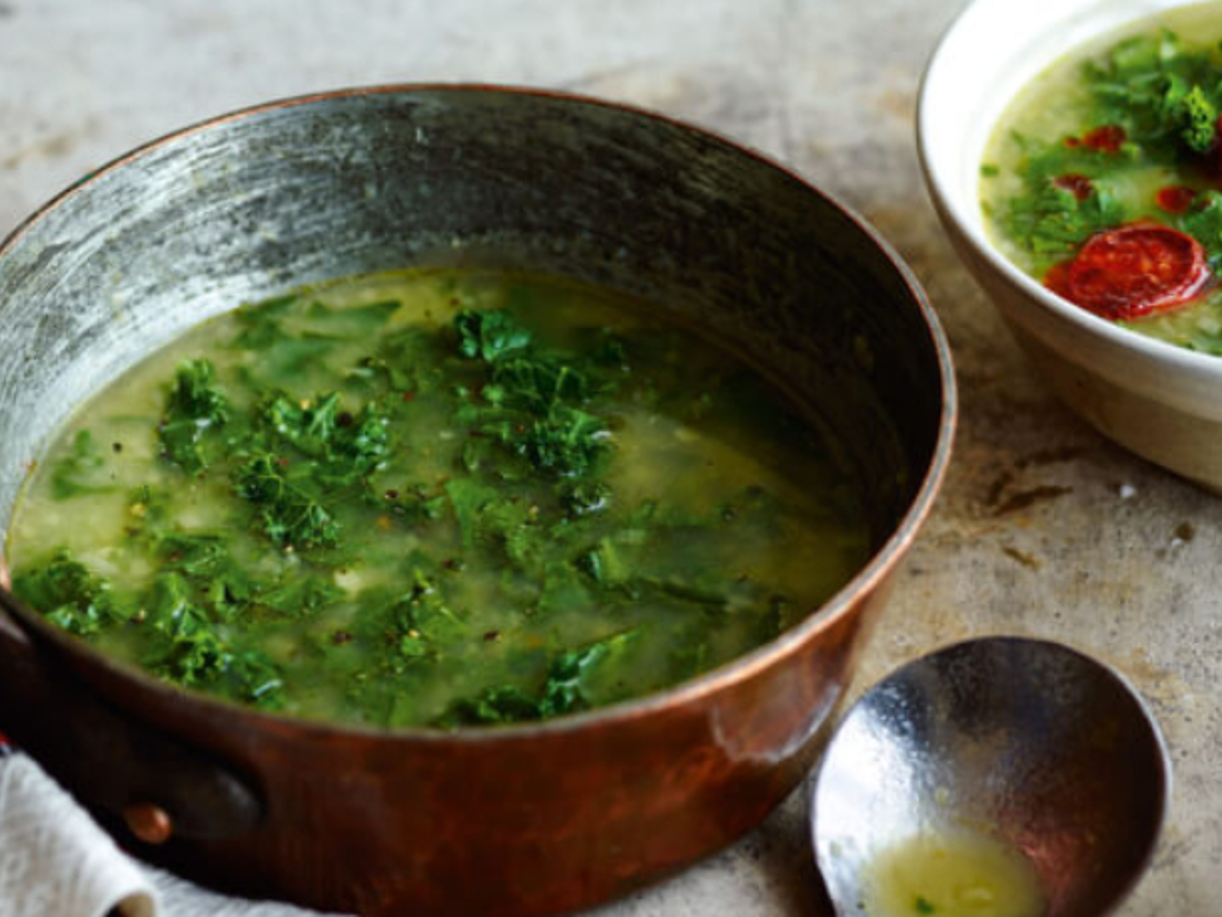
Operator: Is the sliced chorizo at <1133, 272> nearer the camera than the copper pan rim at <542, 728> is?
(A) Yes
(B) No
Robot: B
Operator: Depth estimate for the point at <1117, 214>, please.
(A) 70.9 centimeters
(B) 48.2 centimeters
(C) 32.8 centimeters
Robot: A
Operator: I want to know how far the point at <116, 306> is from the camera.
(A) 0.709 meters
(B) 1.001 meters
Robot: A
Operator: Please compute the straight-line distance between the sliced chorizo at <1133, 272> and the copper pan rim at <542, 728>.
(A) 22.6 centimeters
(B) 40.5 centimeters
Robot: A
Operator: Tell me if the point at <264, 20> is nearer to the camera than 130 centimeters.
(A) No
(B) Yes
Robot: B
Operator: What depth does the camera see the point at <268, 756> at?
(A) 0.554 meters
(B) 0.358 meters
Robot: A
